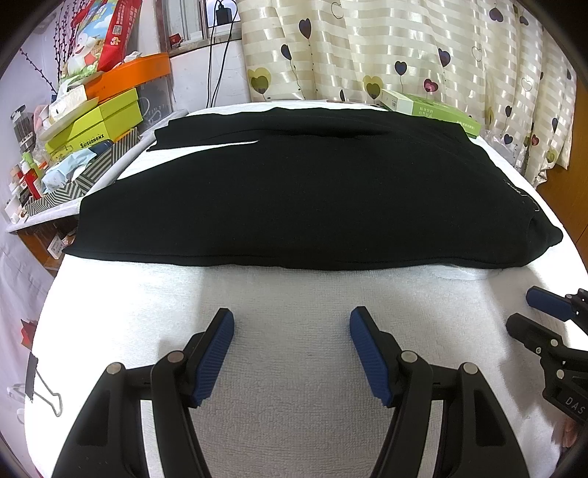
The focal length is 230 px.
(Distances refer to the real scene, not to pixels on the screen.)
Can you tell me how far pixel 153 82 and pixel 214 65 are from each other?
0.597 ft

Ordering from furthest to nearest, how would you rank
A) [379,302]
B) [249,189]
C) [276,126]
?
[276,126]
[249,189]
[379,302]

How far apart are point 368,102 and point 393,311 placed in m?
0.642

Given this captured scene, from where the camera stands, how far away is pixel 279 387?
0.097 metres

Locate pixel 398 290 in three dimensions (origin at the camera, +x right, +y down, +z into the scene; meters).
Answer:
(0.068, 0.024, 0.130)

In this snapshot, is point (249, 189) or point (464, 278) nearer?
point (464, 278)

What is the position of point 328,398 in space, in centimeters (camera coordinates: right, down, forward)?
(1.9, 7.1, 9.3)

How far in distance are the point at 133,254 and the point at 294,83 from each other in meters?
0.525

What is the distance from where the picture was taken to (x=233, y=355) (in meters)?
0.108

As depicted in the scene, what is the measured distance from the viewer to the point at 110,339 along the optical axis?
0.108 meters

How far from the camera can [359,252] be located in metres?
0.141

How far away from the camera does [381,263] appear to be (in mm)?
137

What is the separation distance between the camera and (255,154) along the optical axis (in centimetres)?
22.9

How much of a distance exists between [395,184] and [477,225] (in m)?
0.089

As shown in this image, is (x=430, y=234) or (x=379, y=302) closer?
(x=379, y=302)

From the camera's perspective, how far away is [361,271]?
0.140 metres

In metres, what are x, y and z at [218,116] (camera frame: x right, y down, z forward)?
(-0.116, -0.221, 0.306)

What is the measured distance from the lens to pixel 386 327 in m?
0.115

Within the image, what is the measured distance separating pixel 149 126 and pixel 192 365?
2.116ft

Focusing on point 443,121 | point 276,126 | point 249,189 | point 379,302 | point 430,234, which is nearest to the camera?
point 379,302

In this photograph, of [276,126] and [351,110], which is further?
[351,110]

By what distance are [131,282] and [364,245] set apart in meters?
0.169

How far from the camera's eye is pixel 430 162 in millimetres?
210
